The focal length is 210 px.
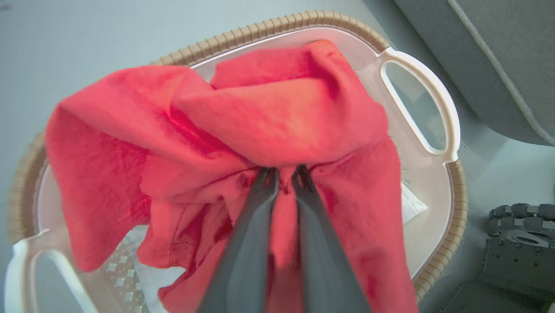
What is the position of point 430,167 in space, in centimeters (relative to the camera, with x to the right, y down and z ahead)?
(14.8, 1.8, 20.2)

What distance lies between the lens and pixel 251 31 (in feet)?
0.511

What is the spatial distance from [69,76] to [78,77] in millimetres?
10

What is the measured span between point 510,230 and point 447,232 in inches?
10.71

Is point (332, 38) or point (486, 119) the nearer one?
point (332, 38)

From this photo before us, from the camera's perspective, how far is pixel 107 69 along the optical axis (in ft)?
0.882

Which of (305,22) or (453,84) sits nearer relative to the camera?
(305,22)

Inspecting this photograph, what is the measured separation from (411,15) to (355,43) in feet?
0.853

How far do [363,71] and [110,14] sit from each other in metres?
0.342

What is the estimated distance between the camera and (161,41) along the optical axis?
11.49 inches

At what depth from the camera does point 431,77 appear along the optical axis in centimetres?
17.1

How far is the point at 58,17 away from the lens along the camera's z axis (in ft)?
0.860

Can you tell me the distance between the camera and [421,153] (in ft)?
0.673

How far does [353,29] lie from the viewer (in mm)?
188

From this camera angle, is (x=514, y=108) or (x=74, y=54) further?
(x=514, y=108)

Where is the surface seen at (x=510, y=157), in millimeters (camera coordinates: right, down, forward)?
(495, 19, 425)

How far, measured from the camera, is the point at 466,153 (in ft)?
1.307
